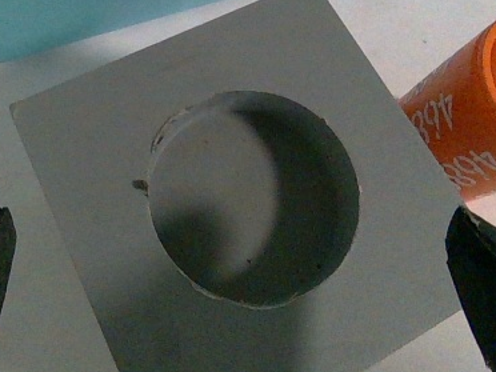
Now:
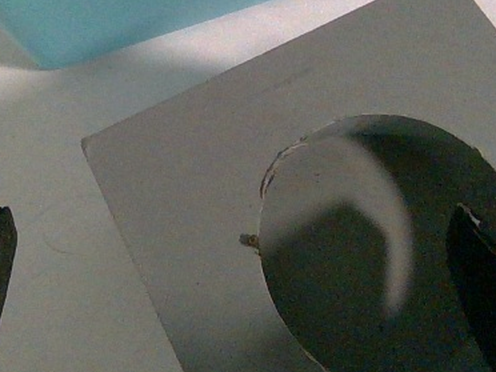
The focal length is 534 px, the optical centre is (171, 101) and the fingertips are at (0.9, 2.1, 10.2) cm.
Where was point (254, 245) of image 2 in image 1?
[143, 188]
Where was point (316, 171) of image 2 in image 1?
[204, 137]
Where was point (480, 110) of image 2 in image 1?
[329, 89]
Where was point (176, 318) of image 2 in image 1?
[78, 243]
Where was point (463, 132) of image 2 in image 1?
[314, 106]
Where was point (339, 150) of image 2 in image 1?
[223, 121]
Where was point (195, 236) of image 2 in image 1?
[97, 181]
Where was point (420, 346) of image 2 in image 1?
[273, 269]
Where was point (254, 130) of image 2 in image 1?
[149, 99]
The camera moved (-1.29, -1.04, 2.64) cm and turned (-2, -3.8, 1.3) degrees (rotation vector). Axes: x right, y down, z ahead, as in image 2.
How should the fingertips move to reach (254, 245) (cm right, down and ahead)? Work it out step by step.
Same point in image 1: (143, 188)
Lens distortion: small
With the camera's turn undone = (143, 188) rotated by (2, 3.8, -1.3) degrees = (180, 169)
Parallax in y = 169 - 245 = -76 px
Pixels from centre = 169 - 101 = 68 px
Depth = (focal length * move down - pixels from centre * move ahead) / parallax = (534 * (-1.04) - 68 * 2.64) / (-76) = (-555.36 - 179.52) / (-76) = -734.88 / (-76) = 9.7 cm
Right of the camera = (x - centre x) * depth / focal length = (254 - 171) * 9.7 / 534 = 1.5 cm
Down from the camera = (y - centre y) * depth / focal length = (245 - 101) * 9.7 / 534 = 2.6 cm
Offset = (right, down, depth) - fingertips = (1.5, 2.6, 9.7) - (0.9, 2.1, 10.2) = (0.6, 0.5, -0.5) cm
Is that point where the fingertips would close? yes
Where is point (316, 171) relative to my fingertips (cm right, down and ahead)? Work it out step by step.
Same point in image 1: (204, 137)
Lens distortion: small
With the camera's turn undone = (204, 137) rotated by (2, 3.8, -1.3) degrees = (240, 117)
Parallax in x = 240 - 316 = -76 px
Pixels from centre = 240 - 171 = 69 px
Depth = (focal length * move right - pixels from centre * move ahead) / parallax = (534 * (-1.29) - 69 * 2.64) / (-76) = (-688.86 - 182.16) / (-76) = -871.02 / (-76) = 11.5 cm
Right of the camera = (x - centre x) * depth / focal length = (316 - 171) * 11.5 / 534 = 3.1 cm
Down from the camera = (y - centre y) * depth / focal length = (171 - 101) * 11.5 / 534 = 1.5 cm
Offset = (right, down, depth) - fingertips = (3.1, 1.5, 11.5) - (0.9, 2.1, 10.2) = (2.2, -0.6, 1.3) cm
Is that point where the fingertips would close? maybe
